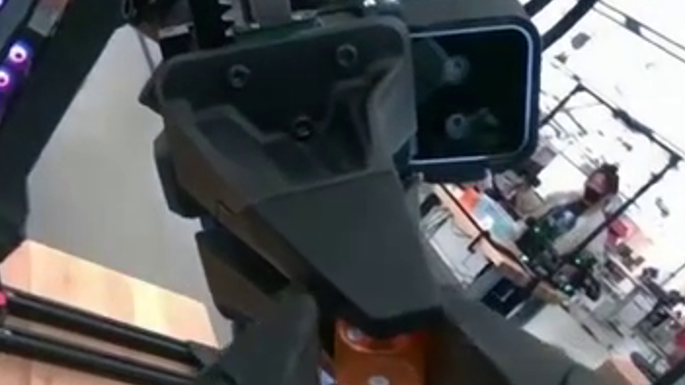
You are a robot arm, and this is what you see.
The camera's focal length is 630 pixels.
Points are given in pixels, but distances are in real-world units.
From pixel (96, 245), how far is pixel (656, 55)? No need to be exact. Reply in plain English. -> Pixel (96, 245) and pixel (656, 55) are 155 in apart.
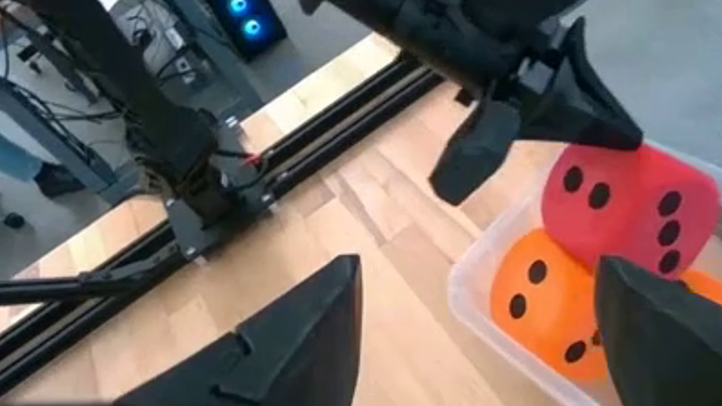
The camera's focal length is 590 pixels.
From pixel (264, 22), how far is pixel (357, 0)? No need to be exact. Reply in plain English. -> Pixel (264, 22) and pixel (357, 0) are 94 in apart.
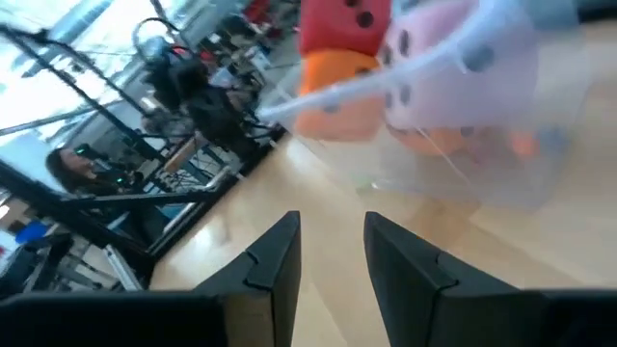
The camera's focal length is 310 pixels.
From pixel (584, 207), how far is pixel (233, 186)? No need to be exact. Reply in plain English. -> Pixel (584, 207) and pixel (233, 186) are 25 in apart.
